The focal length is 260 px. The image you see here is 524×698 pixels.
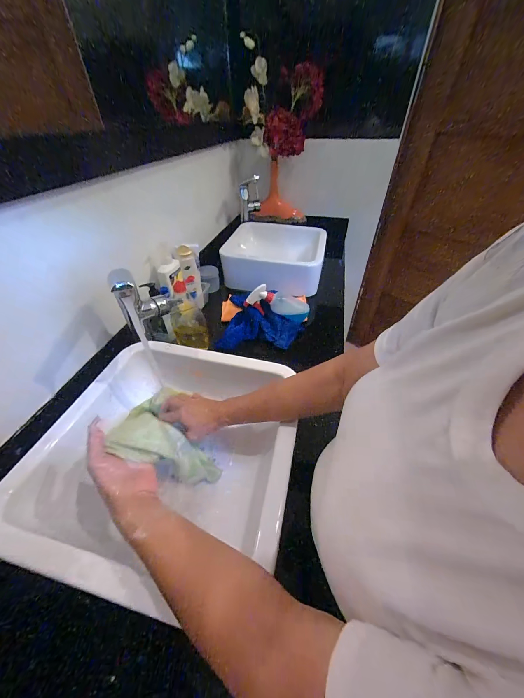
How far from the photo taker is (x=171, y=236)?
1300 millimetres

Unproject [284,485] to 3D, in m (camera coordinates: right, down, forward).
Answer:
(0.033, 0.200, 0.379)

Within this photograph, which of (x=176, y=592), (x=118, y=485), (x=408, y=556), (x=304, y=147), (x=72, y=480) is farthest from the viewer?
(x=304, y=147)

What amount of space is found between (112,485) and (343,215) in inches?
59.04

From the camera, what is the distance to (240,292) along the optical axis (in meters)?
1.055

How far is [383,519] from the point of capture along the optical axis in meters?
0.179

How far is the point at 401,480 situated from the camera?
0.609 ft

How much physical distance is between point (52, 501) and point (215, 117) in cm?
139.7

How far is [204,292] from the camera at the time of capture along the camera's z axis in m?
0.908

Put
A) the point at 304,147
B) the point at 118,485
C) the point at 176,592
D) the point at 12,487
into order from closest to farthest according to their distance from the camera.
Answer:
the point at 176,592 < the point at 118,485 < the point at 12,487 < the point at 304,147

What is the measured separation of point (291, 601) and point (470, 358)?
0.914ft

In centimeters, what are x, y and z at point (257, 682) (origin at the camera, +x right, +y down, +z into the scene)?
(-0.3, 26.6, 20.6)

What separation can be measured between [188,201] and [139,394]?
953 mm

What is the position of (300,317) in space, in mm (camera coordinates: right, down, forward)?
(123, -100, 817)

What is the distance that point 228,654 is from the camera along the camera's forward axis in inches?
8.61

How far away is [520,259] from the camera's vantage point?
196 mm

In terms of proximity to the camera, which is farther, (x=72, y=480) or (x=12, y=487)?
(x=72, y=480)

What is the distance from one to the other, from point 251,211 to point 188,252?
0.598m

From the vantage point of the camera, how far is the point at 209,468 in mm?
482

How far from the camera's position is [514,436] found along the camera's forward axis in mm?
153

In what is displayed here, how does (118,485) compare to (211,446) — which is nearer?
(118,485)

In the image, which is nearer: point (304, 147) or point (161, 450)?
point (161, 450)

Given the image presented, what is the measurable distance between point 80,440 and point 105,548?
18.9 centimetres
